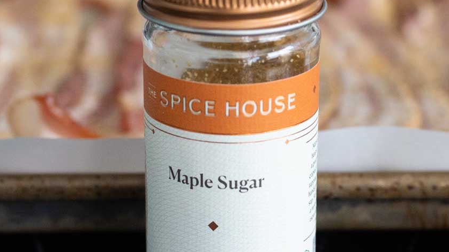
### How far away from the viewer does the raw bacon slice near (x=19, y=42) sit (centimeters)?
57.0

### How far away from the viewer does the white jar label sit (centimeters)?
34.8

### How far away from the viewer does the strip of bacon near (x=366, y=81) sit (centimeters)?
52.3

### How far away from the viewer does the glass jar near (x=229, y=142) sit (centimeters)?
34.2

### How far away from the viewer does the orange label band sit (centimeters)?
33.8

